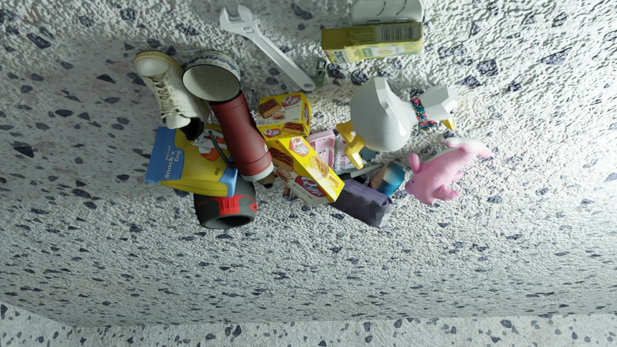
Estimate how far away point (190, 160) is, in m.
1.148
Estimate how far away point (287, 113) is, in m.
1.080
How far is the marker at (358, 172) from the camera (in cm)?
135.8
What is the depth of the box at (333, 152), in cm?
129.3
